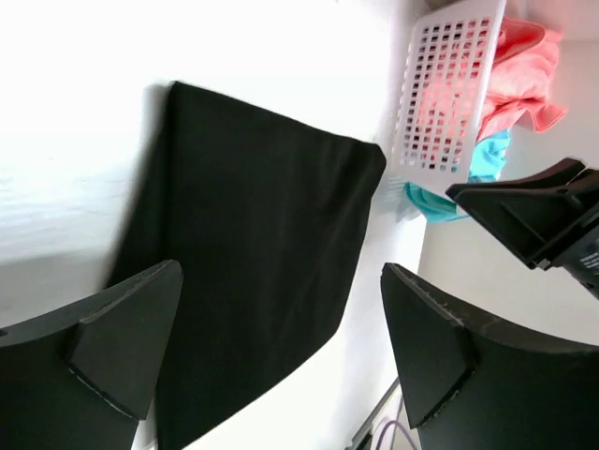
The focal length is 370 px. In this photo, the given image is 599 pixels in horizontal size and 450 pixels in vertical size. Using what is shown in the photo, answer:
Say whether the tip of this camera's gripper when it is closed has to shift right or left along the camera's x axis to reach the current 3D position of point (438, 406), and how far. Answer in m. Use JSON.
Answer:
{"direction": "right", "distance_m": 0.042}

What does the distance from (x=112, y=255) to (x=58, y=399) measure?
12.5 centimetres

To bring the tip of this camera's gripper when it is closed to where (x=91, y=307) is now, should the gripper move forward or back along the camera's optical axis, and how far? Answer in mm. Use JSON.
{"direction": "back", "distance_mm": 55}

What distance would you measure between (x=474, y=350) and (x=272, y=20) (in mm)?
241

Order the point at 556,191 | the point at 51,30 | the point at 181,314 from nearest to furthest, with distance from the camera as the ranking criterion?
the point at 51,30, the point at 181,314, the point at 556,191

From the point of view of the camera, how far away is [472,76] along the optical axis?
0.396 meters

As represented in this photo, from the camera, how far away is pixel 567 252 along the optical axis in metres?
0.315

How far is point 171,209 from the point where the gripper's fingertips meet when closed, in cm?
8.2

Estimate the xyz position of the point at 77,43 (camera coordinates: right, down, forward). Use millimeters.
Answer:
(-90, -77, 152)

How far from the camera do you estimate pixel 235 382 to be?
0.868 ft

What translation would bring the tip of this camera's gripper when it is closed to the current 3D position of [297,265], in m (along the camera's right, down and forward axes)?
(0.009, 0.013, 0.144)

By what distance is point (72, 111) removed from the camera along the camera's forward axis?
15.7 cm

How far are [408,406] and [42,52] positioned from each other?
18.6cm

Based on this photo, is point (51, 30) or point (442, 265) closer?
point (51, 30)

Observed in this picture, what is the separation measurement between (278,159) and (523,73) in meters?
0.491

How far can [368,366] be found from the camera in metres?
0.615

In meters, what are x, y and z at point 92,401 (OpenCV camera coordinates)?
(-0.047, 0.041, 0.086)

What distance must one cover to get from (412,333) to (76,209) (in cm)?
15.3

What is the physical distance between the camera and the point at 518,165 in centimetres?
63.5

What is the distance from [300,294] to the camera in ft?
1.011

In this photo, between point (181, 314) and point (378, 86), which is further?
point (378, 86)

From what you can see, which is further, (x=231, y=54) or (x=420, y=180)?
(x=420, y=180)

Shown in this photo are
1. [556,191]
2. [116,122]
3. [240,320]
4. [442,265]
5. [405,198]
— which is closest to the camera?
[116,122]

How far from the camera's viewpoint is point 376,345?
627 millimetres

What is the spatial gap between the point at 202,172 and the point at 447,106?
32.8cm

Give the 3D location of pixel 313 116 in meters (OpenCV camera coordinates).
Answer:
(0.018, -0.095, 0.311)

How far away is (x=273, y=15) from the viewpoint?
24.3 cm
